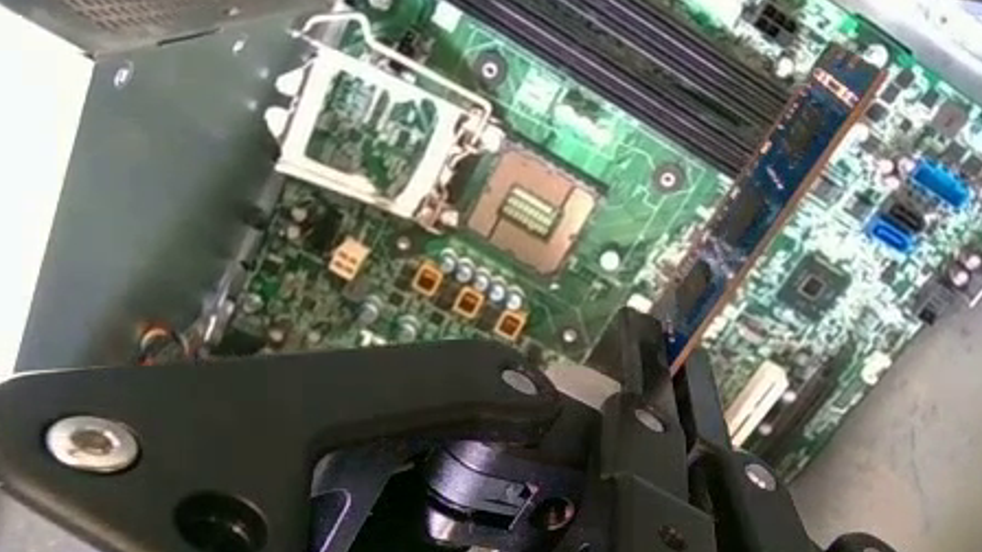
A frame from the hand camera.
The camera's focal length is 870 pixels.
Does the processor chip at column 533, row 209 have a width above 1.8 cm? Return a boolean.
True

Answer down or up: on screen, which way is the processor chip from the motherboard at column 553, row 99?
Down.

